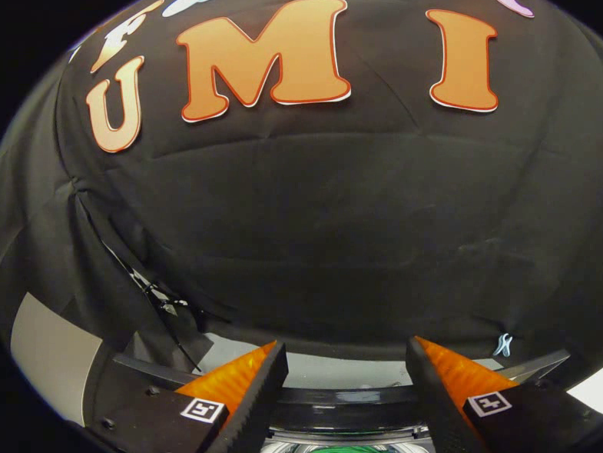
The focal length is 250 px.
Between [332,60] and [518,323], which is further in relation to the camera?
[518,323]

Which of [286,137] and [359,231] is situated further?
[359,231]

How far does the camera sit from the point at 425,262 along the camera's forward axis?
2.103ft

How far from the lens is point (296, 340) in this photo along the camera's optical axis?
108.7 centimetres

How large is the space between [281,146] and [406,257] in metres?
0.462

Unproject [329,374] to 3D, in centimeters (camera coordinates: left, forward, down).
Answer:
(-10.2, 98.8, 79.5)

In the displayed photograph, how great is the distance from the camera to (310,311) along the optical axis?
90.0 cm

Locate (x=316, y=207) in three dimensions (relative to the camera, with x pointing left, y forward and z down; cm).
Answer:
(-3.6, 61.2, -5.4)

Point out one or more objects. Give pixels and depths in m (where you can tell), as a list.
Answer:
- dark glossy top panel [346, 411]
- black cloth wall [346, 229]: 0.634 m

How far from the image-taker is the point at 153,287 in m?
1.048

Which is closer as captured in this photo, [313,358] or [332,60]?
[332,60]

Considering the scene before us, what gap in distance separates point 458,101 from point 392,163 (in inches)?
8.61

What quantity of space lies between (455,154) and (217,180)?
1.874 feet

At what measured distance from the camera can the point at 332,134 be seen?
49.3cm

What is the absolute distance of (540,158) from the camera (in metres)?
0.369

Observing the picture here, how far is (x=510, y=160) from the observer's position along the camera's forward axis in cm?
40.6

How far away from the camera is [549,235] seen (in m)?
0.460

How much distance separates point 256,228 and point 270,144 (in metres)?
0.276
